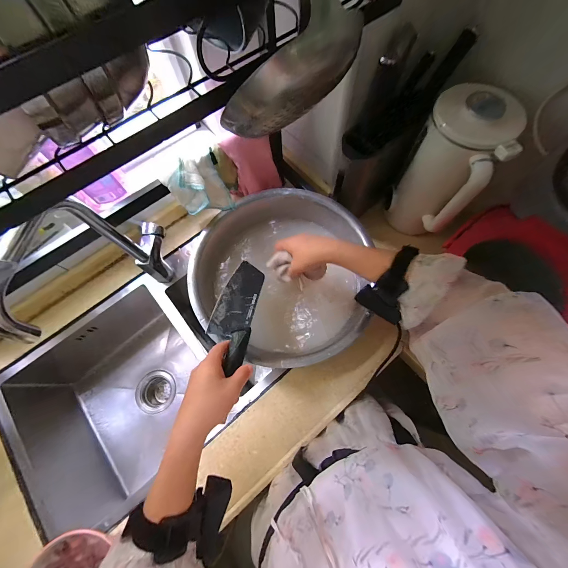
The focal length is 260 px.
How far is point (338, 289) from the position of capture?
52.0 cm

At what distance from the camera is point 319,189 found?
65.9 centimetres

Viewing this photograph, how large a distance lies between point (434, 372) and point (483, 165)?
1.091 feet

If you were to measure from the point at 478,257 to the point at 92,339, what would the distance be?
111.4 centimetres

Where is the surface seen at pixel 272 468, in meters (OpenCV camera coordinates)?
(-0.022, 0.345, 0.484)

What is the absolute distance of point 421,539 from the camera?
19.5 centimetres

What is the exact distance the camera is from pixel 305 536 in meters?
0.254

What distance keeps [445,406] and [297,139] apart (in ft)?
2.044

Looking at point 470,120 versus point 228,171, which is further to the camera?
point 228,171

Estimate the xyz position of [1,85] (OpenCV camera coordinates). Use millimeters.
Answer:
(-134, -94, 122)

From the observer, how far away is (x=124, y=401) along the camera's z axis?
28.37 inches

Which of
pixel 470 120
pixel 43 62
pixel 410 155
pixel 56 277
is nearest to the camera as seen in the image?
pixel 43 62

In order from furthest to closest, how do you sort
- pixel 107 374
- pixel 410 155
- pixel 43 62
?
1. pixel 107 374
2. pixel 410 155
3. pixel 43 62

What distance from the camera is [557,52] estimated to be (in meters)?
0.399

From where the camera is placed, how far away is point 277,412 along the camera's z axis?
52.3 cm

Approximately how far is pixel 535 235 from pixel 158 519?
27.38 inches

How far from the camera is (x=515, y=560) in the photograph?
0.507 feet

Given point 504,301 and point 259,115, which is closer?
point 259,115

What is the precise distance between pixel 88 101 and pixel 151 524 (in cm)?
36.2

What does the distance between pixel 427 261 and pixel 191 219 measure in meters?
0.557

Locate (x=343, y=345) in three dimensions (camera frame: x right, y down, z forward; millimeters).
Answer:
(104, 106, 446)

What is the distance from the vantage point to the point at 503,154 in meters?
0.399

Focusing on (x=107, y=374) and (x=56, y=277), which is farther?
(x=107, y=374)
